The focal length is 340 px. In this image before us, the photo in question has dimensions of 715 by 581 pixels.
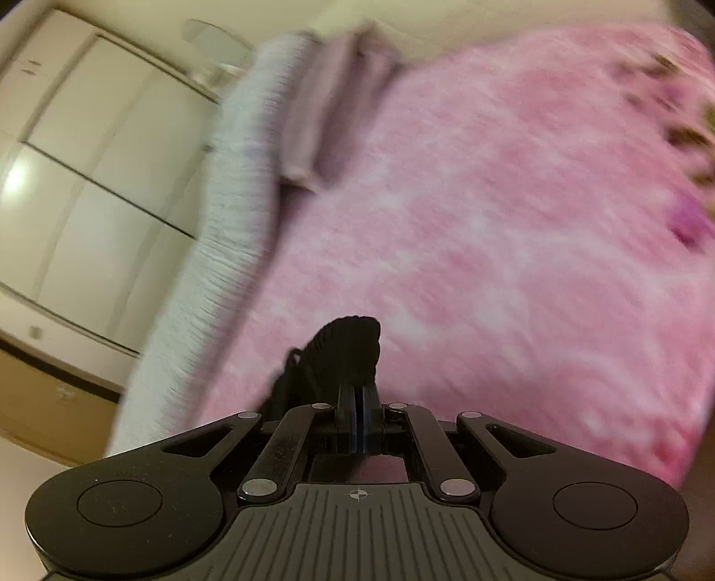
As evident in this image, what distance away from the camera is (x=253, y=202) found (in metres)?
0.728

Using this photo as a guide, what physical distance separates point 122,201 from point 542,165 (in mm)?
2127

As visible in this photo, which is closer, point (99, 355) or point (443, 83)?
point (443, 83)

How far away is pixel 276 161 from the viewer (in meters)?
0.728

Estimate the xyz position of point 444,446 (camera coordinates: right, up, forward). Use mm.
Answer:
(20, -36, 71)

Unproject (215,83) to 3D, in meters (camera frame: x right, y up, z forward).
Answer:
(-0.940, 1.390, 1.782)

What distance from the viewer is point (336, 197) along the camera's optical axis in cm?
67.1

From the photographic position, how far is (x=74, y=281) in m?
1.517

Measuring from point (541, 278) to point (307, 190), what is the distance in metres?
0.625

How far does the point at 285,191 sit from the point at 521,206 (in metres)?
0.694

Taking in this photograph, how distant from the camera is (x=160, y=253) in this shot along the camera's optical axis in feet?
6.045

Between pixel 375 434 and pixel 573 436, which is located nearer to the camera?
pixel 375 434

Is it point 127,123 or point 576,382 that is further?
point 127,123

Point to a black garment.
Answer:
[345, 349]

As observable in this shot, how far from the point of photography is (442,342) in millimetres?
350

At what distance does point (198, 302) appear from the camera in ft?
2.392

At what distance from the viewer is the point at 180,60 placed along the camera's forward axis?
1.592m

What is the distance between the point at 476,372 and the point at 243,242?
59.7 centimetres

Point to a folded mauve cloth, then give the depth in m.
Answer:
[331,105], 0.715 m
